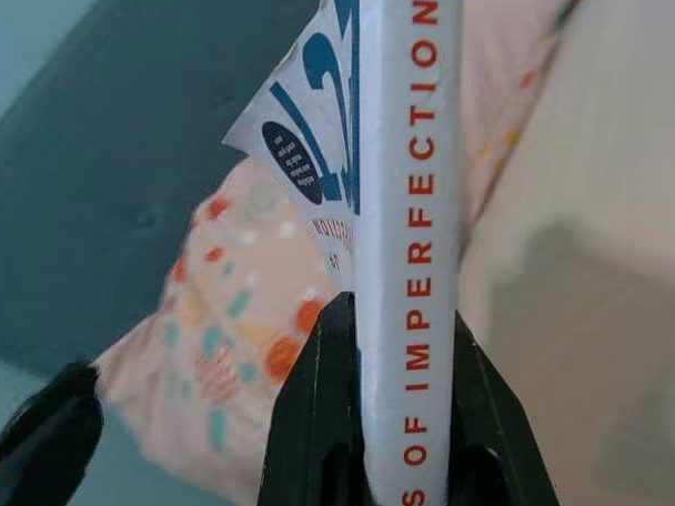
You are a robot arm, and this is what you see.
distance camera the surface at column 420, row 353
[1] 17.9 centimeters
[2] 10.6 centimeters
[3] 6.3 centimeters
[3] 6.3 centimeters
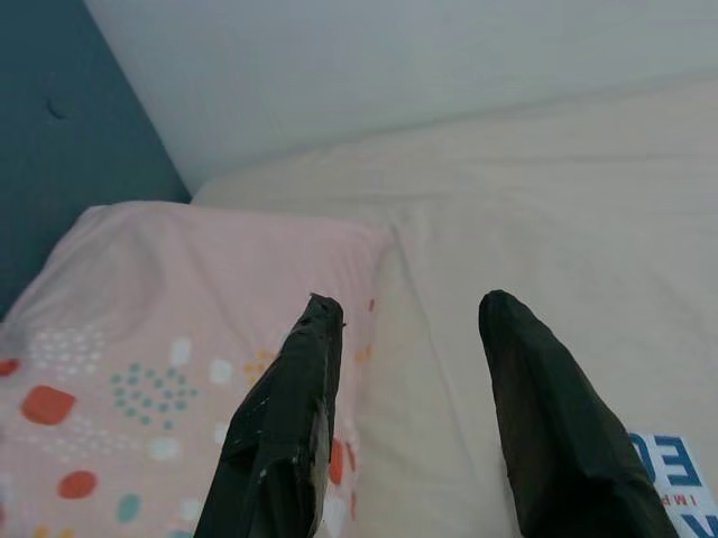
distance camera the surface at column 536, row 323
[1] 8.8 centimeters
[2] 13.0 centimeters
[1] 8.8 centimeters
